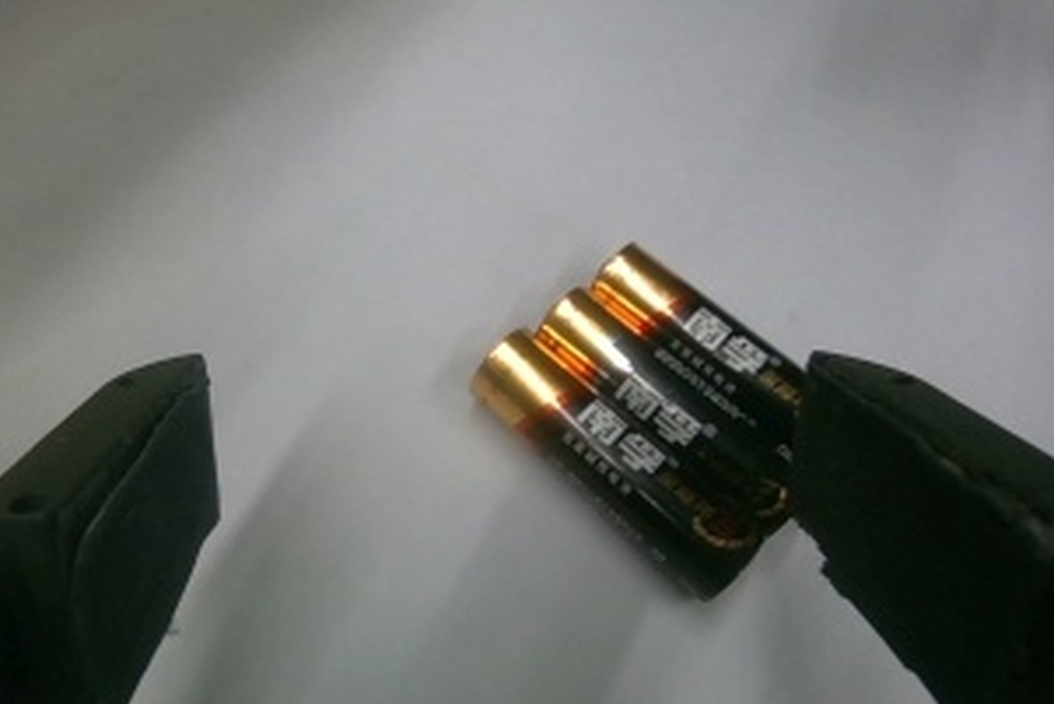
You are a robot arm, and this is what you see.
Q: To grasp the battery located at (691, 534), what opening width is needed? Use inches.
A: 0.5 inches
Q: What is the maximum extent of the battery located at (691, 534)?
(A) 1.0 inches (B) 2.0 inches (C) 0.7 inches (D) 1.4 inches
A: B
